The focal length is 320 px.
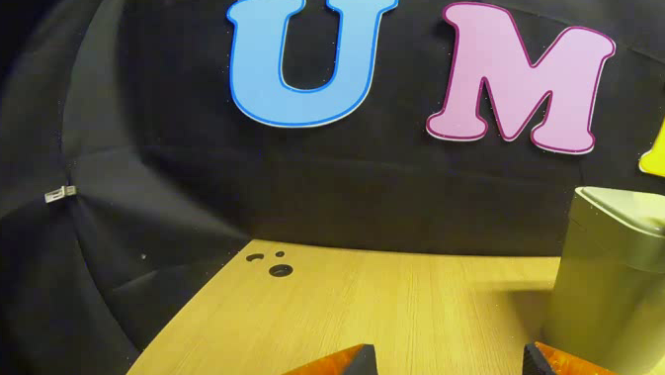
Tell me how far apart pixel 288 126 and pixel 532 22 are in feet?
1.647

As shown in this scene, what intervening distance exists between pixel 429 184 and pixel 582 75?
1.306ft

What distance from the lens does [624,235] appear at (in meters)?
0.219

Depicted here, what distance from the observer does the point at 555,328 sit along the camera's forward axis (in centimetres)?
35.1

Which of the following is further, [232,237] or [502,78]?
[232,237]

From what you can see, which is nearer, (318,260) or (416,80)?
(416,80)

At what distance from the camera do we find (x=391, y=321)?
19.33 inches

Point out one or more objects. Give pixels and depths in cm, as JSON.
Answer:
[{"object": "garbage bin", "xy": [636, 290], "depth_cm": 20.5}, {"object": "wooden table", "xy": [425, 310], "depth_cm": 50.7}]

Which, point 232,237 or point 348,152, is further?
point 232,237

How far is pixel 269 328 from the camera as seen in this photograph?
1.628 feet

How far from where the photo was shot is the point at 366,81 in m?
0.534

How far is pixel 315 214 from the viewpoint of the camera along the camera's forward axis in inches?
27.17

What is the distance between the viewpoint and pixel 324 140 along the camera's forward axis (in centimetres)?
60.5

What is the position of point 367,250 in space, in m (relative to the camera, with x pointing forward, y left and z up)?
(0.747, -0.079, -0.172)

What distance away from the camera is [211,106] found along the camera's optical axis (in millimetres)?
612

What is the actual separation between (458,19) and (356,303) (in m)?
0.611

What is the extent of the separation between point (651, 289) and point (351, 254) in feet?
2.028

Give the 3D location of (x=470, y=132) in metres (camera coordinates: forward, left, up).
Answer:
(0.529, -0.245, 0.119)
